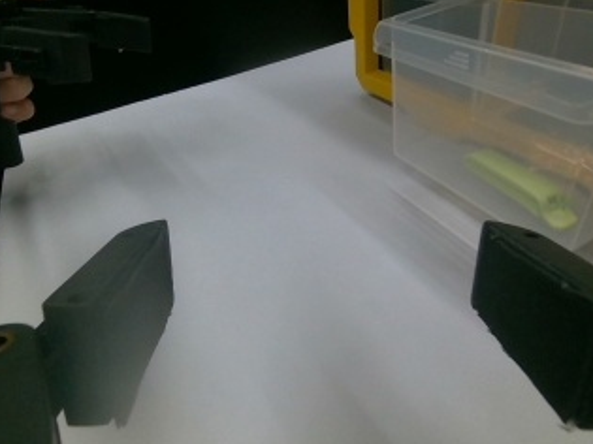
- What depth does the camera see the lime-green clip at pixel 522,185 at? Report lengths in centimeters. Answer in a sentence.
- The depth of the lime-green clip at pixel 522,185 is 17.2 centimeters.
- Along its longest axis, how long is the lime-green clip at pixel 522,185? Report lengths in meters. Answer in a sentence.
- In the real world, the longest dimension of the lime-green clip at pixel 522,185 is about 0.048 meters.
